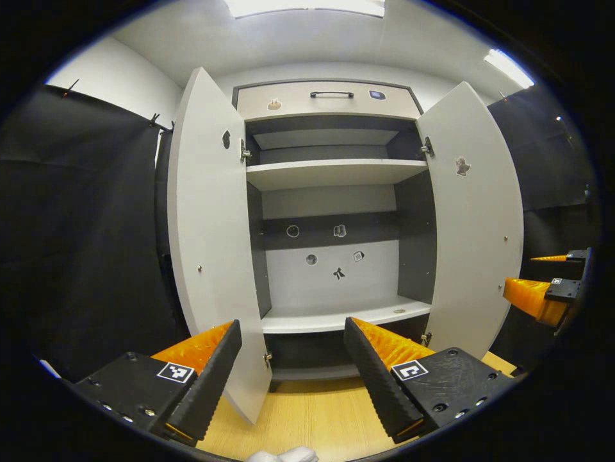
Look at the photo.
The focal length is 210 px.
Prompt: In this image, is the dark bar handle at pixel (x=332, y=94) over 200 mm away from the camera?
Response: yes

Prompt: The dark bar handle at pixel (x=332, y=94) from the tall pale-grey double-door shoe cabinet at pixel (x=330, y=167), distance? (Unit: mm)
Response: 225 mm

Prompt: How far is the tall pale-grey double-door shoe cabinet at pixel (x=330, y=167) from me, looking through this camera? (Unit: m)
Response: 0.428 m

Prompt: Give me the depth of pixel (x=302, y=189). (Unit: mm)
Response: 653 mm

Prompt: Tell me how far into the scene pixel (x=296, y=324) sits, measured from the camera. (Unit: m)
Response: 0.470 m

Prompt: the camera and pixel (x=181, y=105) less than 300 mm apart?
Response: yes

